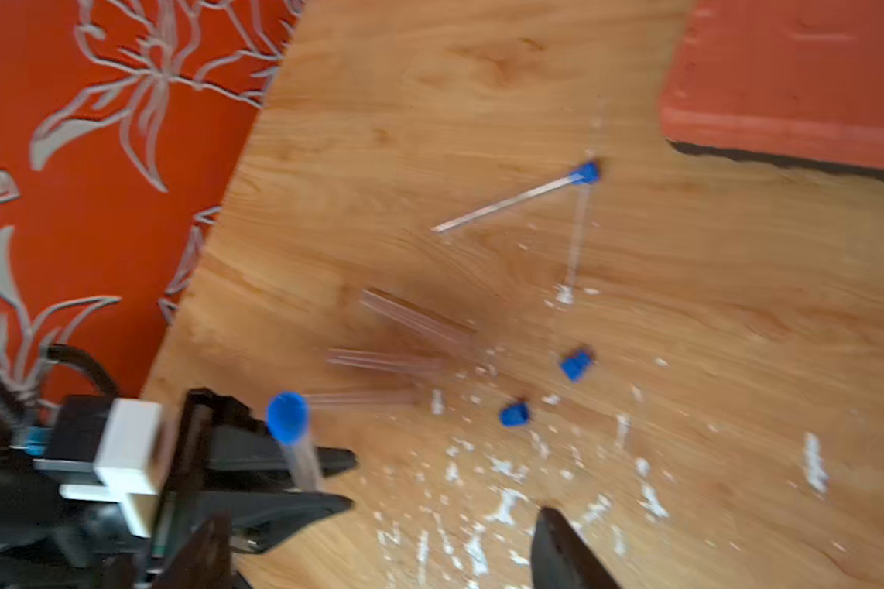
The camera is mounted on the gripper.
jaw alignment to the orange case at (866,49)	28.1 cm to the right and 4.6 cm up
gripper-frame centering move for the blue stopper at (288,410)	5.6 cm to the left and 12.2 cm down
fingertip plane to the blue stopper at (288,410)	16.0 cm
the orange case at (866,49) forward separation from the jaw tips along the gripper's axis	25.9 cm
